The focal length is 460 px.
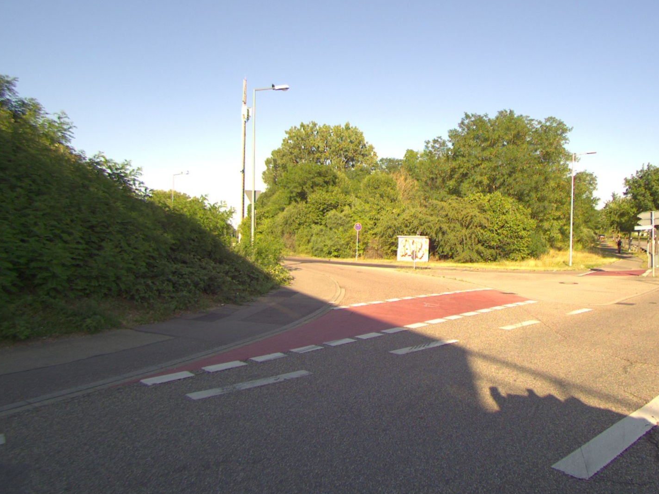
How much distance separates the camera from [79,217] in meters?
9.57

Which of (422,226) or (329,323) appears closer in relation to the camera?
(329,323)

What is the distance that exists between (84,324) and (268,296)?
5.36m

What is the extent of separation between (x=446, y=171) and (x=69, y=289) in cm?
4766

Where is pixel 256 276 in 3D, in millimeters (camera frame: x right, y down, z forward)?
(-2156, 840, 13942)

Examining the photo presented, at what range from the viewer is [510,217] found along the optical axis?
3552cm

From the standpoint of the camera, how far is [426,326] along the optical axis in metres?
8.67

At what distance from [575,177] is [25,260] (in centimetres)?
4380

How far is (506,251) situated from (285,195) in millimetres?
26410

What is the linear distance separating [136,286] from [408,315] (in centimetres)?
551

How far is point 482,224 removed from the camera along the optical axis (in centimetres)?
3605

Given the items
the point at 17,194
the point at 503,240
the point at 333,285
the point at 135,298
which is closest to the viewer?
the point at 17,194

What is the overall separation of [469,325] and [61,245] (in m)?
7.48

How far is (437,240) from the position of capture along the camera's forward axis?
3636 centimetres

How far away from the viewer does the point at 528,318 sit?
30.8ft

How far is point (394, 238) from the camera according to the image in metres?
39.0

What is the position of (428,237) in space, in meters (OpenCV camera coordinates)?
(8.09, -0.76, 36.83)

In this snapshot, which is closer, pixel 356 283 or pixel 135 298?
pixel 135 298

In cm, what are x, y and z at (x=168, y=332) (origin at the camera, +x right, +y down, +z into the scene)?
(-266, 138, 790)

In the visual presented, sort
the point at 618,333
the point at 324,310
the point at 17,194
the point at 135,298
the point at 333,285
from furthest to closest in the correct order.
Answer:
the point at 333,285, the point at 324,310, the point at 135,298, the point at 17,194, the point at 618,333

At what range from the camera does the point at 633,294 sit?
1403 centimetres

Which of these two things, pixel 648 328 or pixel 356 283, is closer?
pixel 648 328

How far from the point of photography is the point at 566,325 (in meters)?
8.66
